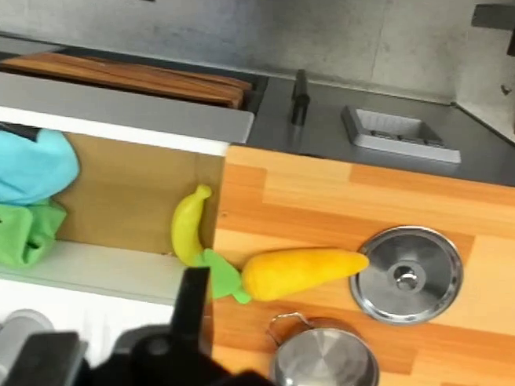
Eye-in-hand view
The breadth of the orange-yellow toy vegetable is about 3.4 centimeters.
A grasp on the lid requires a jaw opening of about 8.4 centimeters.
The longest measurement of the orange-yellow toy vegetable is around 10.6 centimeters.
From where the picture was taken, the white sink is about 53.6 centimeters away.
The depth of the pot is 53.5 centimeters.
